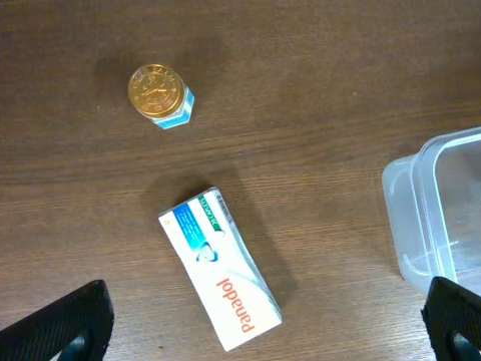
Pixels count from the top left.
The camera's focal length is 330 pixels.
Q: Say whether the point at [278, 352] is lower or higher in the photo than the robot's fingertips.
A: lower
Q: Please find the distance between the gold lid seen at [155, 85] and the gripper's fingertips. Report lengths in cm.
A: 19.4
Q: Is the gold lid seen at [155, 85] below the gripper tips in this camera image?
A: no
